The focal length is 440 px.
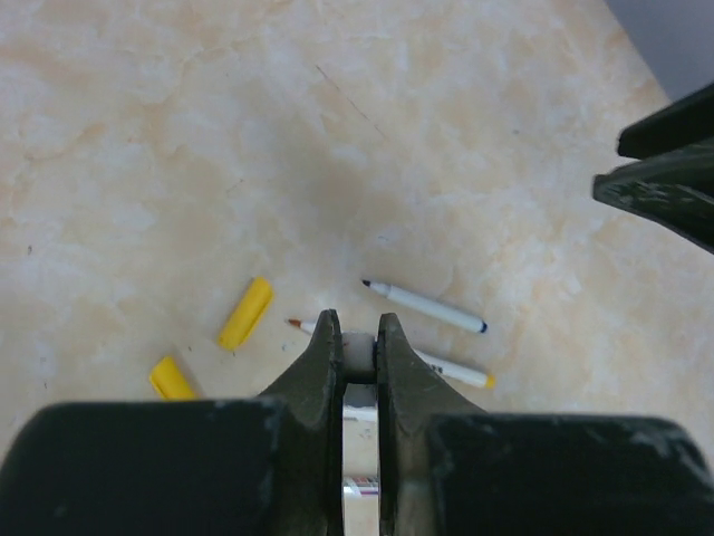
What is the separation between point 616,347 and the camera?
0.32 meters

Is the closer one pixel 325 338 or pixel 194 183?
pixel 325 338

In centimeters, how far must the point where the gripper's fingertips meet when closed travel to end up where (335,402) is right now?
7.0

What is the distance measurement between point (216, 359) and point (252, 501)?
211 millimetres

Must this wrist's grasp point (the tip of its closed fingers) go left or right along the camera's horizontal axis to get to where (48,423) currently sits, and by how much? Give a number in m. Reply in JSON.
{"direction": "left", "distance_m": 0.025}

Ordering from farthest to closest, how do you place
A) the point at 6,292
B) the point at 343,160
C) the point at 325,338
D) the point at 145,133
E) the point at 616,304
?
the point at 616,304 > the point at 343,160 > the point at 145,133 > the point at 6,292 > the point at 325,338

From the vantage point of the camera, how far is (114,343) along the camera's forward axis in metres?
0.22

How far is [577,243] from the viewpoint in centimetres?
32.7

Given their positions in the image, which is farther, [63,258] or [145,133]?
[145,133]

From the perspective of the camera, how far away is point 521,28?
0.34m

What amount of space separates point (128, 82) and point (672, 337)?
1.386 ft

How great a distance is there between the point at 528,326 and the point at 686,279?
17.0 centimetres

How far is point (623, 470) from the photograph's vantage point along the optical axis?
0.102 ft

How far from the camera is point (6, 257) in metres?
0.21

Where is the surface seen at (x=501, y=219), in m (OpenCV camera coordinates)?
(0.098, -0.035, 0.308)

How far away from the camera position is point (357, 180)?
0.28 meters

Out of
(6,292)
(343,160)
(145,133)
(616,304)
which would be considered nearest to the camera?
(6,292)

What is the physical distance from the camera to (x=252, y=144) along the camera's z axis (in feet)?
0.84

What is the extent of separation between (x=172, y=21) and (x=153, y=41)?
0.02 meters

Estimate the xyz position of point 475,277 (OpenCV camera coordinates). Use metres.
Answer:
(0.076, 0.006, 0.293)

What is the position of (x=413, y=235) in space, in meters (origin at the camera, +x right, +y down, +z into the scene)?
(0.033, -0.022, 0.283)

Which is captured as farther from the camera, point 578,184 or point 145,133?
point 578,184

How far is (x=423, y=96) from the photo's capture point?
0.991 ft

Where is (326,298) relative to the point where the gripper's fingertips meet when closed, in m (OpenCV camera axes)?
(-0.022, -0.001, 0.109)

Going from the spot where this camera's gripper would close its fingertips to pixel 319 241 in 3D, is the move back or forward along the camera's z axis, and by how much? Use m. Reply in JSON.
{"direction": "forward", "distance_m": 0.113}

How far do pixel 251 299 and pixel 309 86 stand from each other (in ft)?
0.46
